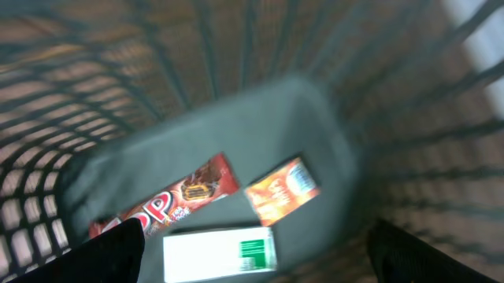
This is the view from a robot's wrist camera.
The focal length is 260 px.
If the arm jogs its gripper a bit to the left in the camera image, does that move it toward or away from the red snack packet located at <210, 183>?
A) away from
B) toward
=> B) toward
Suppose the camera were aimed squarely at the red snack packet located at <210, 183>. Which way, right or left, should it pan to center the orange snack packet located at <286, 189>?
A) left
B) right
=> B) right
